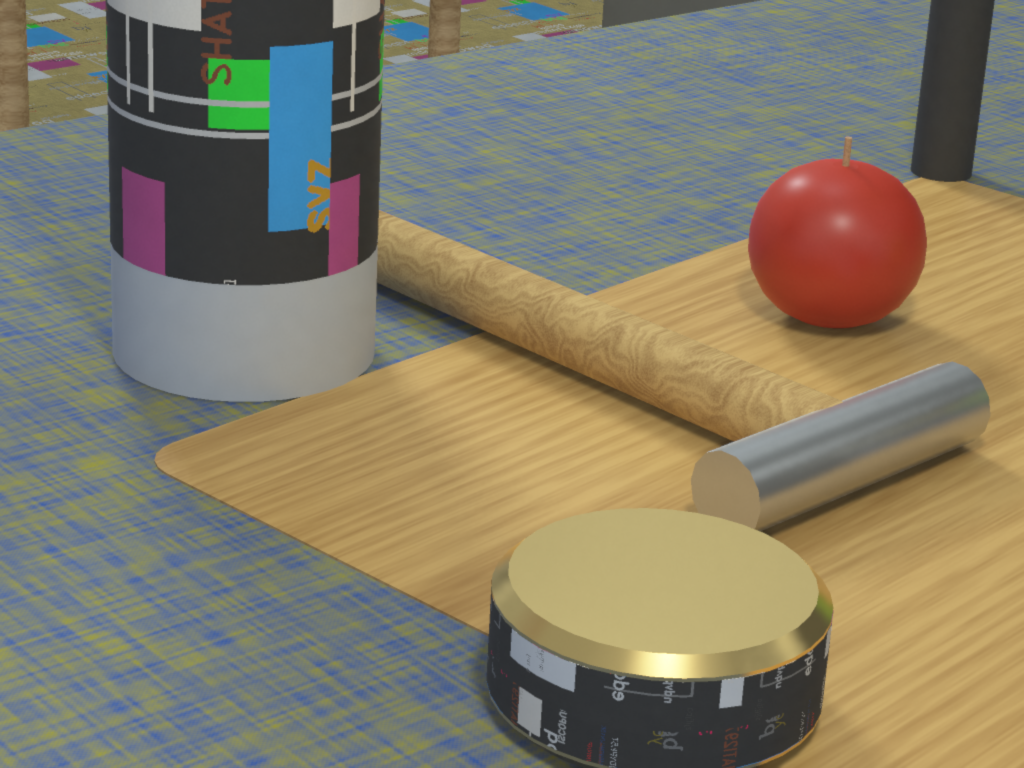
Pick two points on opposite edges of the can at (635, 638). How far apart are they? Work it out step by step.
Real size ≈ 8.3 cm
Edges: (488, 638), (829, 638)
Size in the image = 829 - 488 = 341 px
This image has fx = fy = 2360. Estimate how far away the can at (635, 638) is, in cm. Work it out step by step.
Depth = focal length * real size / size in the image = 2360 * 8.3 / 341 = 57.4 cm
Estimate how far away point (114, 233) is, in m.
0.761
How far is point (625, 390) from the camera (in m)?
0.767
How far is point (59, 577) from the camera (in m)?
0.644
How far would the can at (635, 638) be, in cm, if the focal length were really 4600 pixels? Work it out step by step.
Depth = focal length * real size / size in the image = 4600 * 8.3 / 341 = 112.0 cm
